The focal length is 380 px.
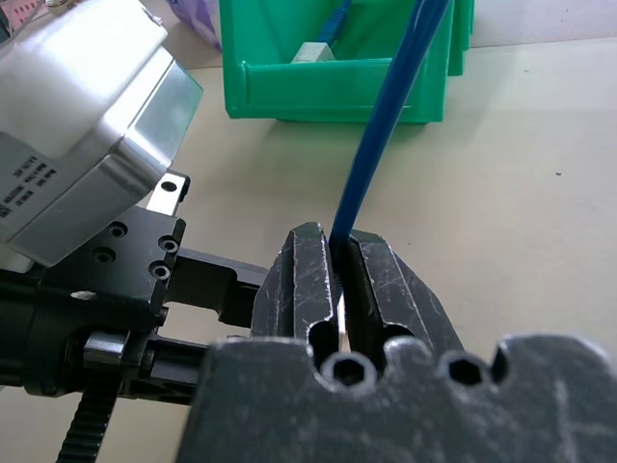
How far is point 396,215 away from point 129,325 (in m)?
0.12

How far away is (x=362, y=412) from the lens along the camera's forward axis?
0.148 feet

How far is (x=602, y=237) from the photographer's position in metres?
0.14

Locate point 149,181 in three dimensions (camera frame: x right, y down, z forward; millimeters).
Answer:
(-29, -9, 73)

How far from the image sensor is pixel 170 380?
0.10 meters

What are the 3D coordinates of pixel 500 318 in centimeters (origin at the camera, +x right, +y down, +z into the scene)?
(7.0, 3.1, 13.4)

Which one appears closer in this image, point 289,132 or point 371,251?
point 371,251

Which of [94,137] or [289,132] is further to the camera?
[289,132]

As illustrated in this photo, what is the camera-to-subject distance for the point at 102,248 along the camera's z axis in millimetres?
100

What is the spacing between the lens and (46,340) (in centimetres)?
9.2

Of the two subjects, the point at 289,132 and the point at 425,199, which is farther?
the point at 289,132

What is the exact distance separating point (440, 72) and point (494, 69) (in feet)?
0.22

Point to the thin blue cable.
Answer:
[386,126]

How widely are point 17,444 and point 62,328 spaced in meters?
0.11

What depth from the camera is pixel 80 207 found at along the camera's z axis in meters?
0.07

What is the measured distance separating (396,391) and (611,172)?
15.8 centimetres

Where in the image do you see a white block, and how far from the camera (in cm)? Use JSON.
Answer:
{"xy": [315, 52], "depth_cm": 21.8}

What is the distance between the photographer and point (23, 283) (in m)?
0.09

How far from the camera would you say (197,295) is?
135 mm
